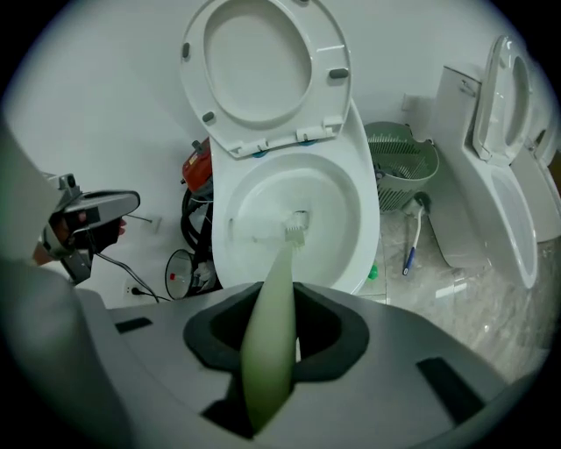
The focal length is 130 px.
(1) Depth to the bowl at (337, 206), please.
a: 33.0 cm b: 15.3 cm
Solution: a: 33.0 cm
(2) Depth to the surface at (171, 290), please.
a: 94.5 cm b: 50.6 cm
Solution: b: 50.6 cm
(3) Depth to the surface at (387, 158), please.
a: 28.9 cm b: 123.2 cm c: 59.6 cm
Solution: c: 59.6 cm
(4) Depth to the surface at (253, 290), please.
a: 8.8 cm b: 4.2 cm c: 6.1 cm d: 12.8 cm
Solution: a: 8.8 cm
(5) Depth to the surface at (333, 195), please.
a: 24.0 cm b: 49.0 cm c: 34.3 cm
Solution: c: 34.3 cm
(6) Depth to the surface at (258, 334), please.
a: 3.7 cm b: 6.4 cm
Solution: b: 6.4 cm
